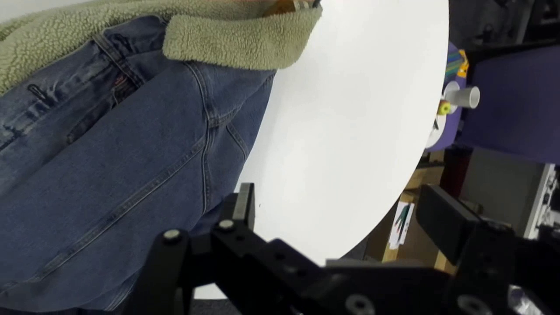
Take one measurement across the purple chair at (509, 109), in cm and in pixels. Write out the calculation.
Real size: about 41.5 cm
Edge pixels: (509, 54), (509, 153)
Size in pixels = 153 - 54 = 99 px
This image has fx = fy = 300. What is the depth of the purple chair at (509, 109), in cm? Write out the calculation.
Depth = focal length * real size / size in pixels = 300 * 41.5 / 99 = 125.8 cm
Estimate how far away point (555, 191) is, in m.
1.714
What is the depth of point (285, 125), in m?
0.662
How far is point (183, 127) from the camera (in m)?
0.420
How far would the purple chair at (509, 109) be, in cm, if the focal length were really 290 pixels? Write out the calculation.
Depth = focal length * real size / size in pixels = 290 * 41.5 / 99 = 121.6 cm
